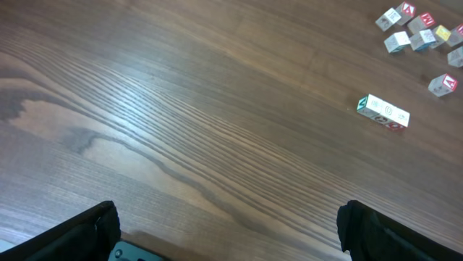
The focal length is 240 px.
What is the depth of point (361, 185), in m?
0.426
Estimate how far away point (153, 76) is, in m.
0.419
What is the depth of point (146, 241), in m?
0.354
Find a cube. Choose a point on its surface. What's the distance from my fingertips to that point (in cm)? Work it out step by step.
Where the fingertips would meet: pixel (229, 214), depth ≈ 9.5 cm
Cube: pixel (443, 85), depth ≈ 47.8 cm
Ahead = object depth - fingertip depth = 47.8 - 9.5 = 38.3 cm
Right of the fingertips ≈ 43.5 cm
Down from the fingertips ≈ -12.6 cm
Straight-line distance = √(ahead² + right² + down²) = √(38.3² + 43.5² + (-12.6)²) = 59.3 cm
